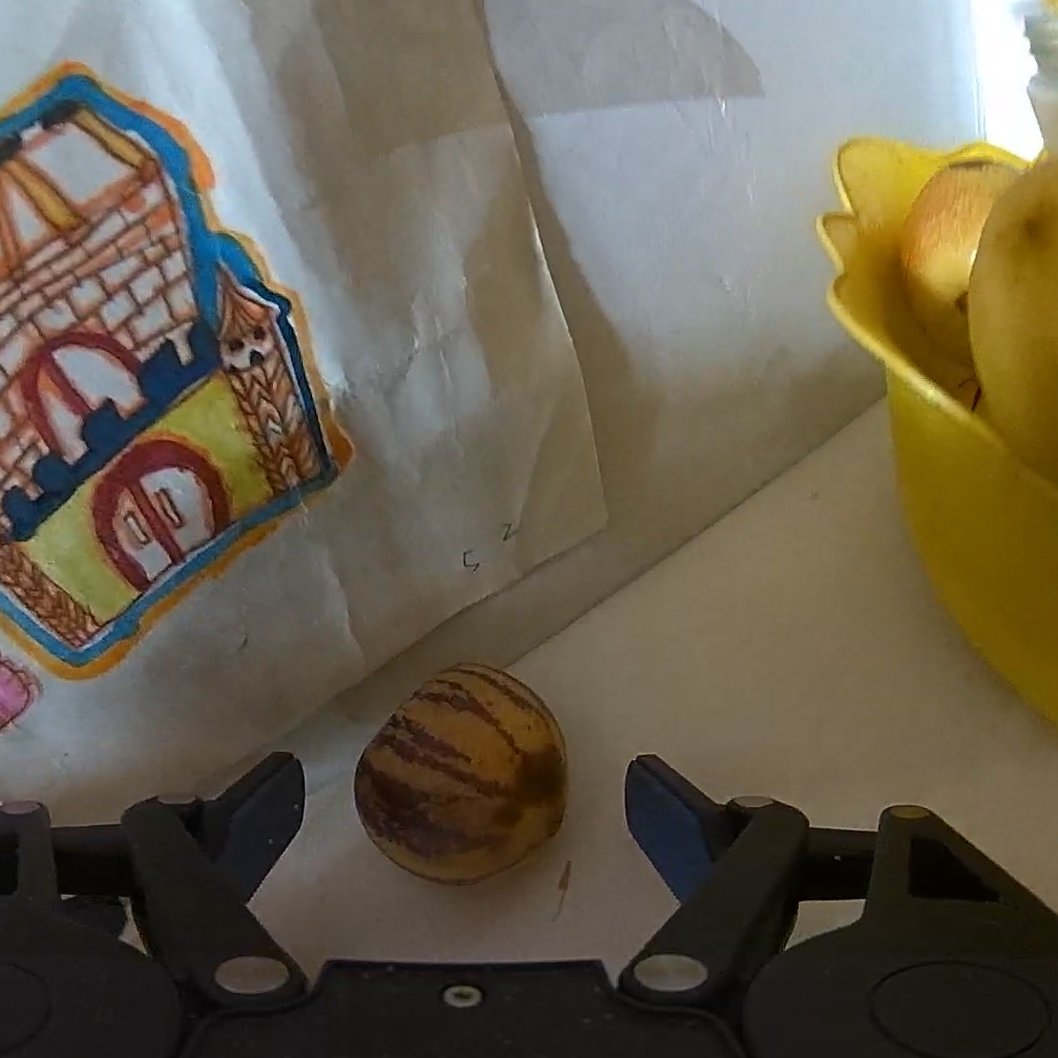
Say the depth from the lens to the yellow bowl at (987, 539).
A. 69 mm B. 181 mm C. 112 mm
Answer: C
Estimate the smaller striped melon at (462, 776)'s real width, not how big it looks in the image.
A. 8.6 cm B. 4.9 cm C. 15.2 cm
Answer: B
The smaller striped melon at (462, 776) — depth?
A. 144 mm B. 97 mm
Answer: A
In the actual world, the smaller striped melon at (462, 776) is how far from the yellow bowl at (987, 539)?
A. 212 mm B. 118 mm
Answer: B
